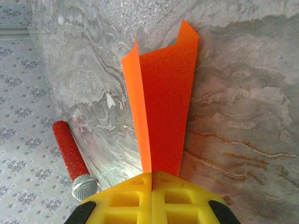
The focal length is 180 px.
1. Find the distance between the spot at [239, 201] and the camera.
10 cm
2. How far from the camera would you say the plane near [163, 107] is?
11 cm
3. depth from camera for the spot at [85, 107]
30 cm
4. How far off is the plane near [163, 107] from the spot at [182, 200]?
5 cm
5. Check which of the spot at [209, 122] and the spot at [132, 183] is farther from the camera.
the spot at [209, 122]
6. If I'm looking through this camera, how far away is the spot at [182, 200]?
7 cm
7. How far is the spot at [209, 122] located from the spot at [132, 183]?
5 cm
8. Range to the spot at [218, 25]?
8 cm
